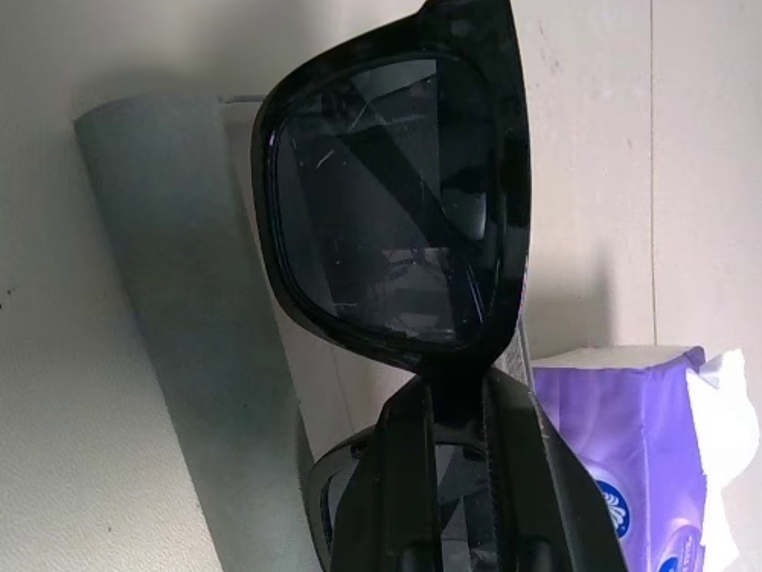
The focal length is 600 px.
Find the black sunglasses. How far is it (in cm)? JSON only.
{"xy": [397, 209], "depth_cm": 11.6}
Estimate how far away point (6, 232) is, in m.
0.131
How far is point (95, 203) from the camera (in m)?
0.145
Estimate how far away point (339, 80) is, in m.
0.112
